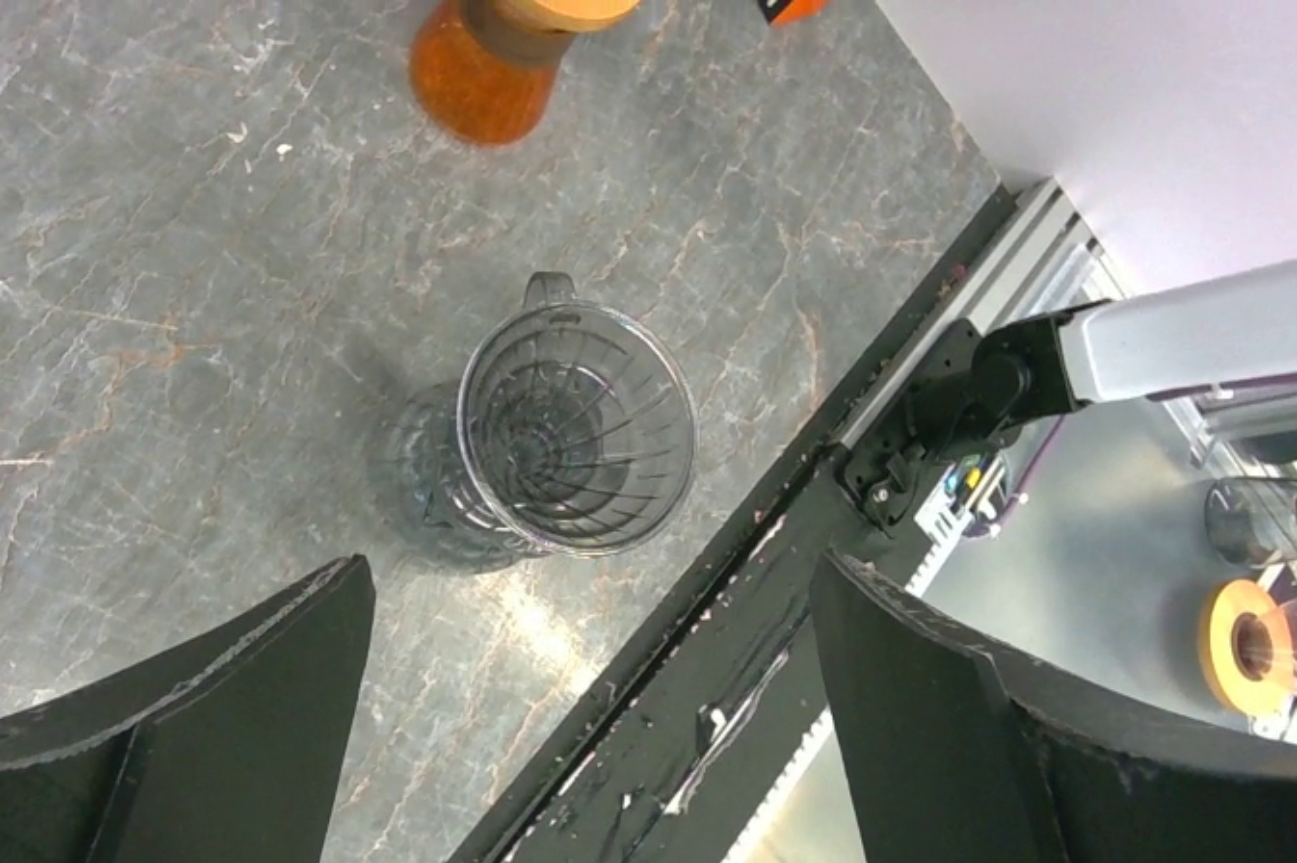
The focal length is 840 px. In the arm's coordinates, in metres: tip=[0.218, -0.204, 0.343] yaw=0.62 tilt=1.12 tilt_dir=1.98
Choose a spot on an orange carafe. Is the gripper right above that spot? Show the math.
Orange carafe: at (488, 49)
Spot straight below the gripper: (348, 609)
Gap right in the image ≈ 0.047 m
Gap up in the image ≈ 0.298 m
Image right, in the arm's axes = (cos(yaw), sin(yaw)) = (cos(0.62), sin(0.62)) = (0.814, 0.581)
Image up, in the arm's axes = (-sin(yaw), cos(yaw)) = (-0.581, 0.814)
Move = gap right × image right + gap up × image up = 0.047 × (0.814, 0.581) + 0.298 × (-0.581, 0.814) = (-0.135, 0.270) m
New position = tip + move = (0.218, -0.204) + (-0.135, 0.270) = (0.083, 0.066) m
Length of the move = √((-0.135)² + 0.270²) = 0.302 m
Lined up (within 0.02 m)? 0.302 ≥ 0.02, so no
